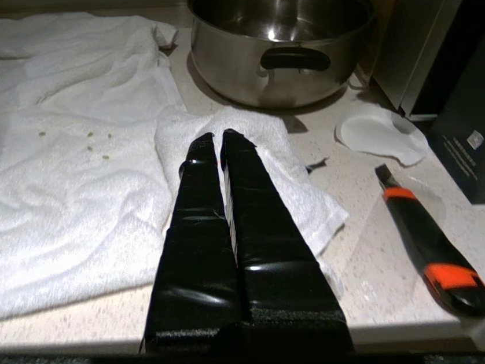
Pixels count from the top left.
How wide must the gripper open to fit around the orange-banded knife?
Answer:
About 3.5 centimeters
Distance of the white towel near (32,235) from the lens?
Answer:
About 36.0 centimeters
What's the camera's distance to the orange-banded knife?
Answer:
About 29.9 centimeters
